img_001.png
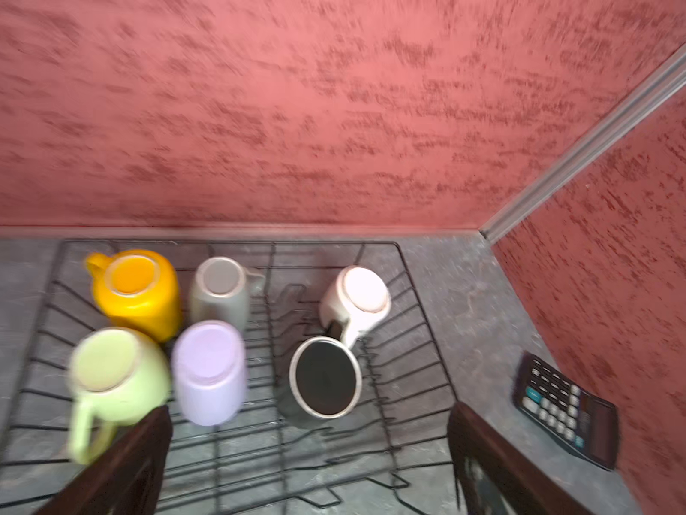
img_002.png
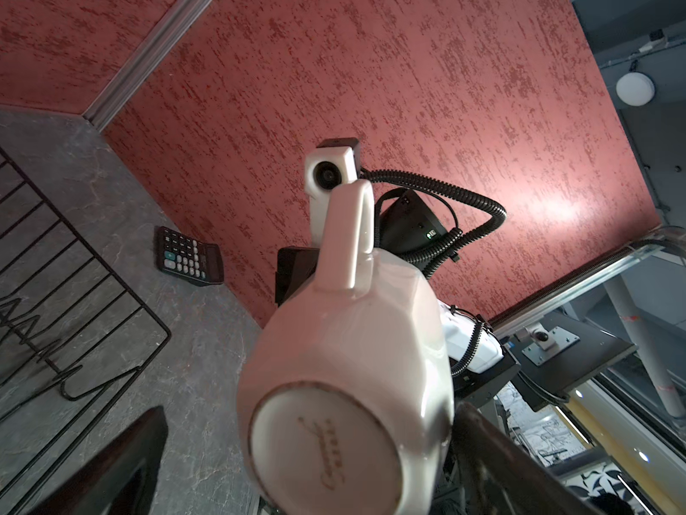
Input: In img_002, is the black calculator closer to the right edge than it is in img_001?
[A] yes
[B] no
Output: B
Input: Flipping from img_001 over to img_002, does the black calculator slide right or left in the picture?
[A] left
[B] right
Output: A
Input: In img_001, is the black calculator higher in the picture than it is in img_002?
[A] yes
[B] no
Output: B
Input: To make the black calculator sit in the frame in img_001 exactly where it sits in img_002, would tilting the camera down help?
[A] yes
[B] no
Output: A
